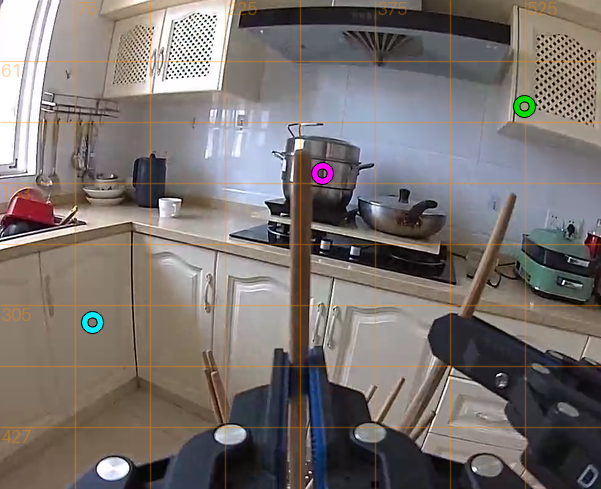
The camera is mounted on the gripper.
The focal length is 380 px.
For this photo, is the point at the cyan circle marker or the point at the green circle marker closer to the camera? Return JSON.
{"value": "point at the green circle marker"}
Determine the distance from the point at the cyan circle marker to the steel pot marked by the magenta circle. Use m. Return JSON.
{"value_m": 1.04}
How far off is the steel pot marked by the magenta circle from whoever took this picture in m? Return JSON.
{"value_m": 1.29}
